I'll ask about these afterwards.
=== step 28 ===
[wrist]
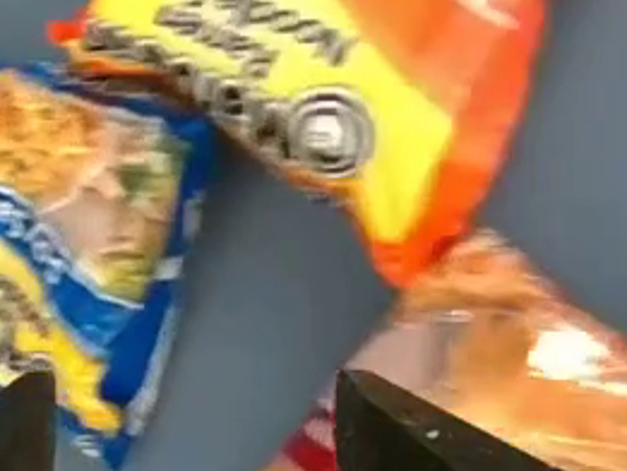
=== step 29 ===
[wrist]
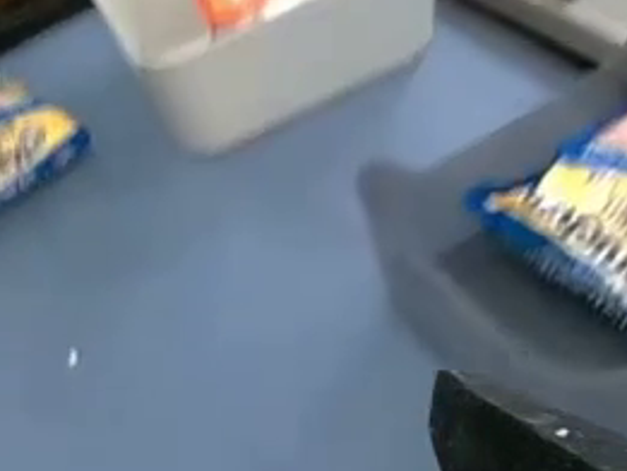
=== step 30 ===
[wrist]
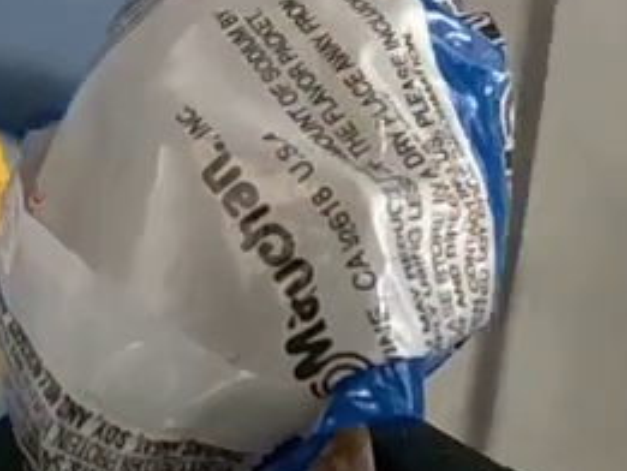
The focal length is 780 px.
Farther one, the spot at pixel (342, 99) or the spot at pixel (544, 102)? The spot at pixel (544, 102).
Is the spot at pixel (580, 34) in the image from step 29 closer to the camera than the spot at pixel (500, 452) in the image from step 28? No.
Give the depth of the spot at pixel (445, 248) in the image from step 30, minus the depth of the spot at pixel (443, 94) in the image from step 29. -42.6 cm.
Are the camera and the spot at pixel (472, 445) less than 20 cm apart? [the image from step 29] Yes.
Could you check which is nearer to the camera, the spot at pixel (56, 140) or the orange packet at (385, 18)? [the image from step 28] The orange packet at (385, 18).
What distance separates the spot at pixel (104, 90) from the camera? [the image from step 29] 56.3 cm.
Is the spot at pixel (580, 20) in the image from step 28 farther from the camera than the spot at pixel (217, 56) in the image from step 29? No.
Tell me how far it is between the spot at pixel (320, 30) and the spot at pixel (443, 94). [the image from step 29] 8.6 cm.
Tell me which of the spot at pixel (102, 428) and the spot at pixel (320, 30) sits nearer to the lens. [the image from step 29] The spot at pixel (102, 428).
